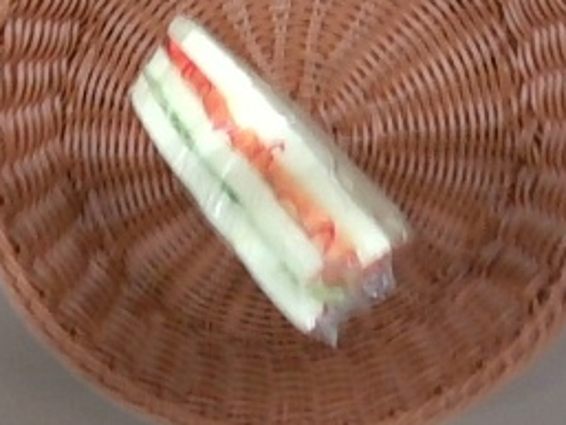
Estimate the distance that separates the point at x=5, y=375 and the point at x=516, y=153.
Options: 59.1 centimetres | 14.4 centimetres | 29.2 centimetres | 119.5 centimetres
=> 29.2 centimetres
I'd like the distance from the camera to the point at x=441, y=329.
Options: 23.4 centimetres | 42.4 centimetres | 12.9 centimetres | 7.1 centimetres
=> 42.4 centimetres
Report the point-to-point distance between the point at x=441, y=329 and the point at x=399, y=373.
Options: 1.5 centimetres | 0.8 centimetres | 3.0 centimetres | 0.4 centimetres
=> 3.0 centimetres
Estimate depth: the point at x=399, y=373.
Options: 42.2 centimetres | 59.4 centimetres
=> 42.2 centimetres
